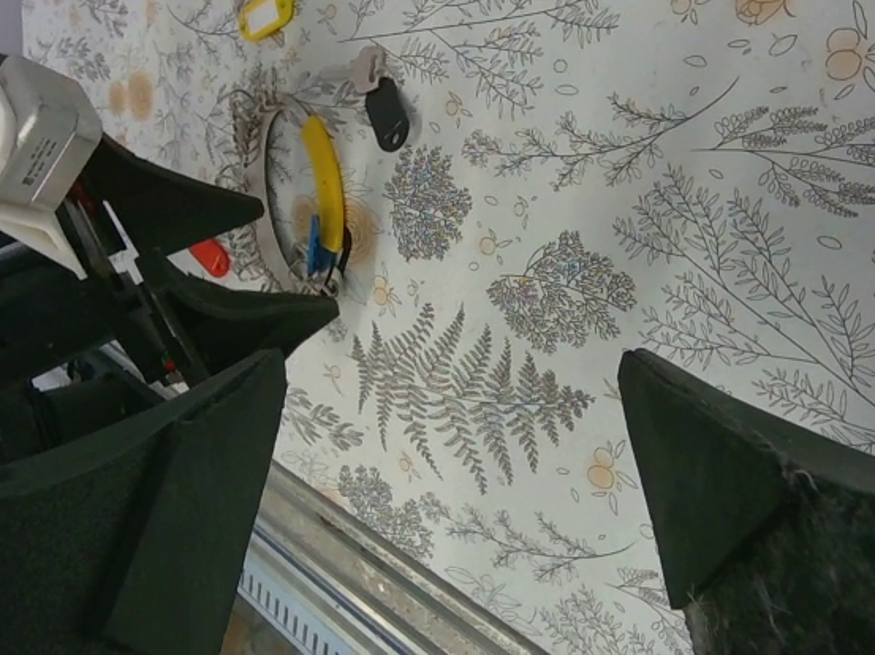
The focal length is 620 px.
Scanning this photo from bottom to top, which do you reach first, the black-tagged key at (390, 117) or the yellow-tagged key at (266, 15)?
The black-tagged key
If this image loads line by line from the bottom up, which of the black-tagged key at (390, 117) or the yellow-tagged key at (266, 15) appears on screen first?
The black-tagged key
